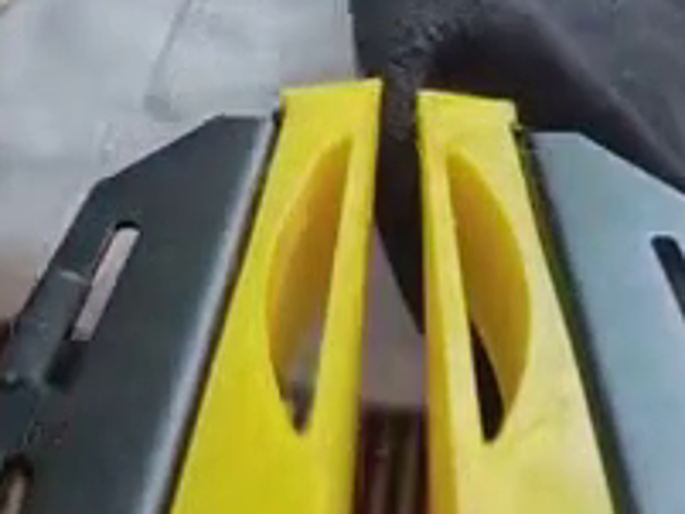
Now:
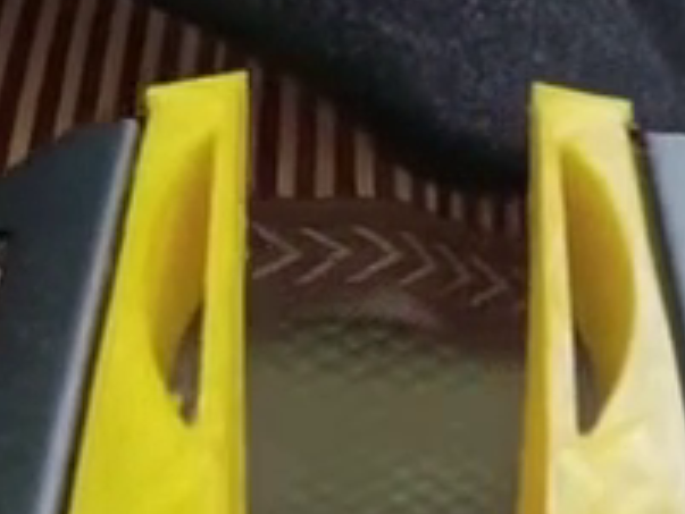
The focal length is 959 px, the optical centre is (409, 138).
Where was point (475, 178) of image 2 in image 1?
out of view
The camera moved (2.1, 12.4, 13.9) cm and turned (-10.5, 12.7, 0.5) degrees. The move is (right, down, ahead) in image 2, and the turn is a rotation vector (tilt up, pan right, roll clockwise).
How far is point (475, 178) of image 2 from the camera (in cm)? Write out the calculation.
Same point in image 1: out of view, so can't triangulate
Depth by eye: about 29.7 cm
